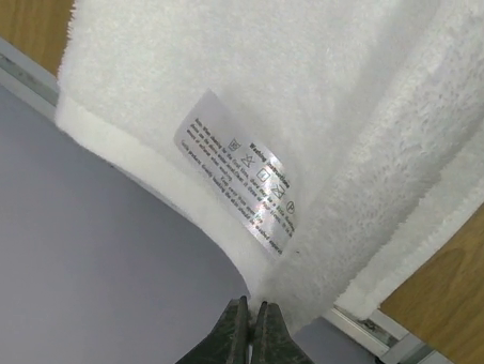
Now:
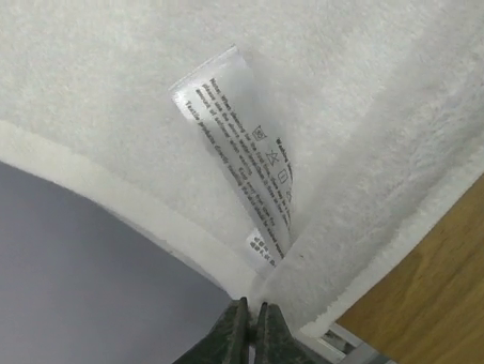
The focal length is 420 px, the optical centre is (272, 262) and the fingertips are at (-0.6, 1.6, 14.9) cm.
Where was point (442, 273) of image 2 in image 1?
[483, 268]
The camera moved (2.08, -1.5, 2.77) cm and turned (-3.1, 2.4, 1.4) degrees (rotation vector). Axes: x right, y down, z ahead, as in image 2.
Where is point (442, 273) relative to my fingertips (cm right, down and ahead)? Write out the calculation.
Same point in image 1: (483, 268)
Lens distortion: small
With the camera's turn undone = (483, 268) rotated by (3.1, -2.4, -1.4) degrees = (461, 241)
Parallax in y = 241 - 273 = -32 px
Pixels from centre = 241 - 262 = -21 px
Depth = (focal length · move down - pixels from centre · move ahead) / parallax = (420 · (-1.5) - (-21) · 2.77) / (-32) = (-630 - (-58.17)) / (-32) = -571.83 / (-32) = 17.9 cm
Right of the camera = (x - centre x) · depth / focal length = (442 - 272) · 17.9 / 420 = 7.2 cm
Down from the camera = (y - centre y) · depth / focal length = (273 - 262) · 17.9 / 420 = 0.5 cm
Offset = (right, down, depth) - fingertips = (7.2, 0.5, 17.9) - (-0.6, 1.6, 14.9) = (7.8, -1.1, 3.0) cm
Between the fingers? no
